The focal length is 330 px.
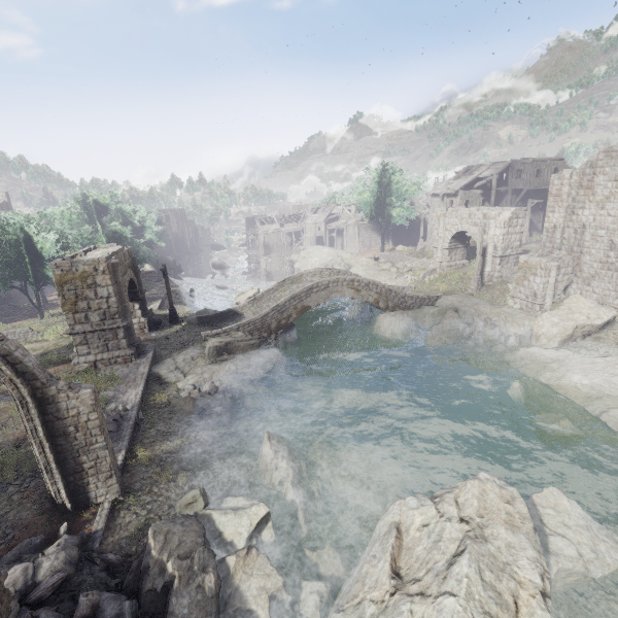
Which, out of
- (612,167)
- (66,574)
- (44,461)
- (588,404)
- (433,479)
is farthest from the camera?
(612,167)

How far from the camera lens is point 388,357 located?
22595 mm

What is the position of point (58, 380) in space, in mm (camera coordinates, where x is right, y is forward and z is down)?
(-6663, 8622, 1892)

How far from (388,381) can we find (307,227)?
5556cm

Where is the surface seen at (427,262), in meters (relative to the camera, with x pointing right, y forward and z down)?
(13.65, 38.21, -5.43)

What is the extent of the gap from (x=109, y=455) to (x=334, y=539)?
7213mm

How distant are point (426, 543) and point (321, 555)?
12.0 ft

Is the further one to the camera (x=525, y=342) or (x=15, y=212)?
(x=15, y=212)

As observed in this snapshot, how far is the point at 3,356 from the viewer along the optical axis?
25.7 feet

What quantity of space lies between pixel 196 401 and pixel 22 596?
9.54 metres

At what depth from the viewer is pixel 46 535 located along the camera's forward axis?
28.6 ft

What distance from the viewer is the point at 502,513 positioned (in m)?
7.70

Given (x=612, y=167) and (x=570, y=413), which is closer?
(x=570, y=413)

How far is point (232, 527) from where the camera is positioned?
9367 millimetres

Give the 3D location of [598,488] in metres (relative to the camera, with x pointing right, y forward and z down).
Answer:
(10.07, 11.81, 6.24)

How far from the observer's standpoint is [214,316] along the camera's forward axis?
2572 centimetres

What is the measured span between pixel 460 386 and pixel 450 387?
55cm

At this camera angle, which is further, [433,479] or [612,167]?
[612,167]

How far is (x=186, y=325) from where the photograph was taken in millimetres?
25916

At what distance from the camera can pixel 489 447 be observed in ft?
46.8

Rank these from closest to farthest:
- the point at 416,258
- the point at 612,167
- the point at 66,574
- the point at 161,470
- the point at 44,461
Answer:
the point at 66,574 < the point at 44,461 < the point at 161,470 < the point at 612,167 < the point at 416,258

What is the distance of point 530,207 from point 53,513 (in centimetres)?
4518

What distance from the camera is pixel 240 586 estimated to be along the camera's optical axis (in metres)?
8.06
